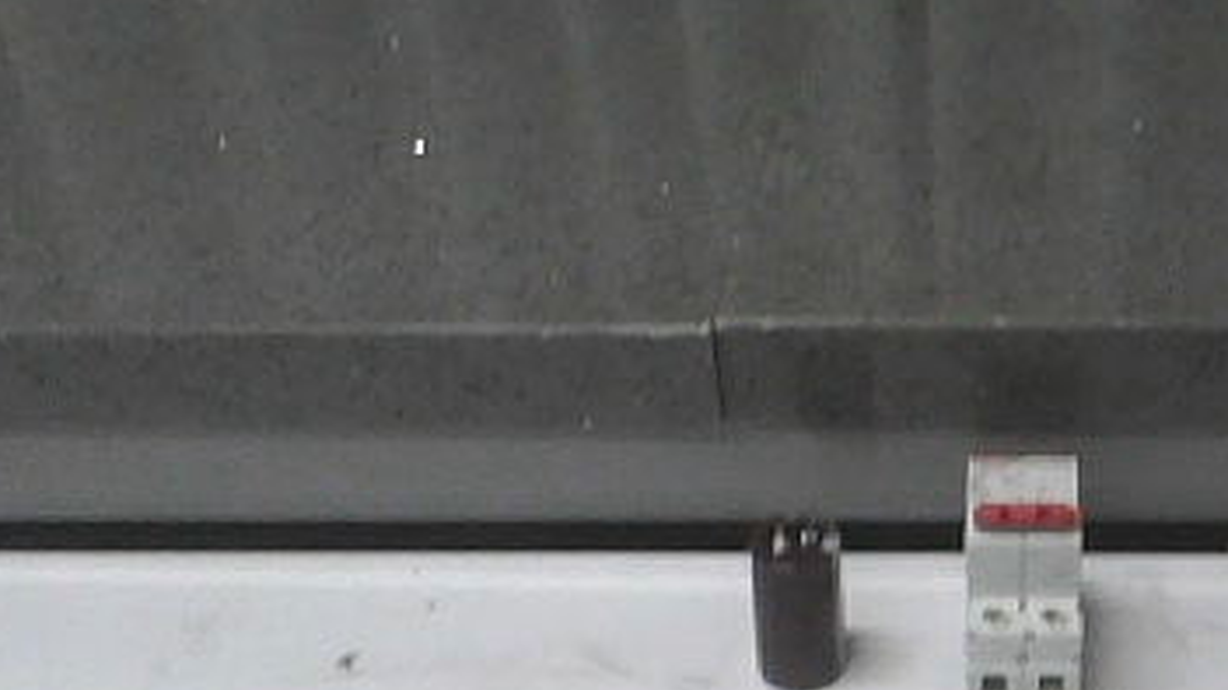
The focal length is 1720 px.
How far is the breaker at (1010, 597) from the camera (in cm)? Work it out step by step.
Actual size ≈ 3.4 cm
Opposite edges: (967, 597), (1079, 597)
Size in the image = 1079 − 967 = 112 px
Distance from the camera = focal length × actual size / size in the image = 1720 × 3.4 / 112 = 52.2 cm
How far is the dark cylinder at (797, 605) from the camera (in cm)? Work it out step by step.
Actual size ≈ 5.6 cm
Opposite edges: (792, 523), (803, 688)
Size in the image = √((803 − 792)² + (688 − 523)²) = 165 px
Distance from the camera = focal length × actual size / size in the image = 1720 × 5.6 / 165 = 58.4 cm
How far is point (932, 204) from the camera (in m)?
0.646
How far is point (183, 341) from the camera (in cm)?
59.2
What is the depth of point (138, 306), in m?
0.607
